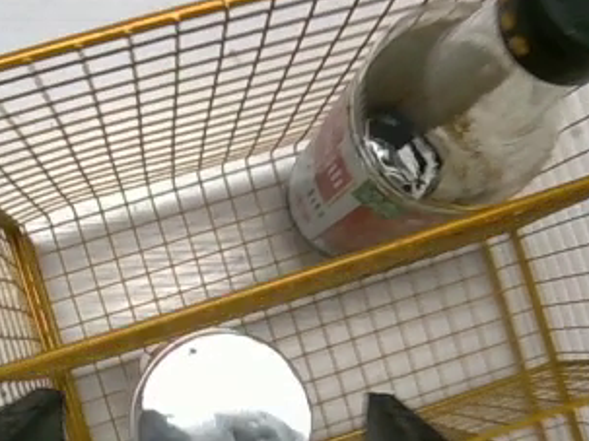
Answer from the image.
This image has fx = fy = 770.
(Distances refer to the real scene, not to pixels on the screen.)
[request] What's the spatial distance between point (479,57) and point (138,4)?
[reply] about 293 millimeters
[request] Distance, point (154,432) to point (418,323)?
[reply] about 240 millimeters
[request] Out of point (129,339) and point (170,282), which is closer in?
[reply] point (129,339)
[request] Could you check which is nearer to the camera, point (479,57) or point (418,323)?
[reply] point (479,57)
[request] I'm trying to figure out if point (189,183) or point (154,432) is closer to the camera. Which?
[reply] point (154,432)
